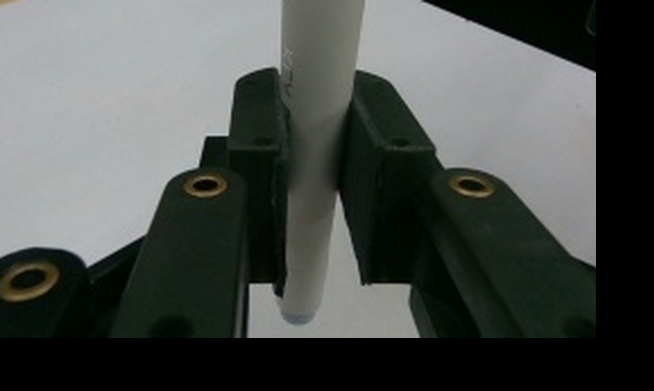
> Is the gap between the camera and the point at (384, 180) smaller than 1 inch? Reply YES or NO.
NO
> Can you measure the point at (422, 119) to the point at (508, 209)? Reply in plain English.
The point at (422, 119) and the point at (508, 209) sit about 10.3 inches from each other.
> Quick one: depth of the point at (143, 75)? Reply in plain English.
The point at (143, 75) lies at roughly 12.3 inches from the camera.
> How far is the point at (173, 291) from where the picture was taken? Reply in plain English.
From where the picture was taken, the point at (173, 291) is about 2.2 inches away.
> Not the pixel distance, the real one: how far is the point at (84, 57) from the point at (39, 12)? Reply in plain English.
The point at (84, 57) and the point at (39, 12) are 2.8 inches apart.
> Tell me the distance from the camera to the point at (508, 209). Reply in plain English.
The z-distance from the camera to the point at (508, 209) is 2.8 inches.
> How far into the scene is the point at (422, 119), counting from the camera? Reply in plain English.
The range from the camera to the point at (422, 119) is 12.8 inches.
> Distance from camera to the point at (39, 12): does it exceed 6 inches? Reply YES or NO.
YES
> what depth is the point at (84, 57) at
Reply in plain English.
From where the picture was taken, the point at (84, 57) is about 12.5 inches away.
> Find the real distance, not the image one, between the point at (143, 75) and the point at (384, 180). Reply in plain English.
The vector from the point at (143, 75) to the point at (384, 180) has a length of 10.5 inches.
